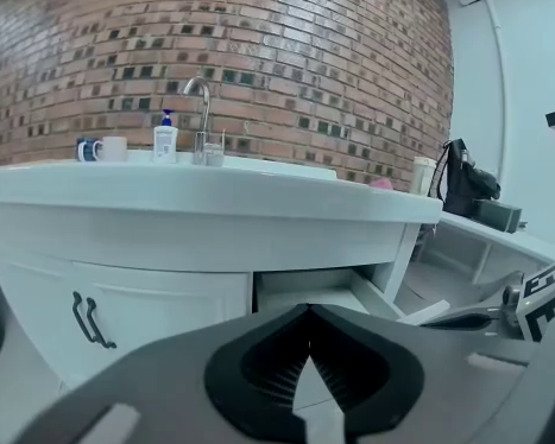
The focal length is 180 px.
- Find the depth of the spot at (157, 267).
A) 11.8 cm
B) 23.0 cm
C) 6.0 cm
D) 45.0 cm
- B
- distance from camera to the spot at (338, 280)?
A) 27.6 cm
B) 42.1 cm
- B
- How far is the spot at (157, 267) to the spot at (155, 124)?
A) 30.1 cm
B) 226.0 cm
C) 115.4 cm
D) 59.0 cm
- D
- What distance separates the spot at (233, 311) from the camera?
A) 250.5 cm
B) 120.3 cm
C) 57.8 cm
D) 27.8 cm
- D
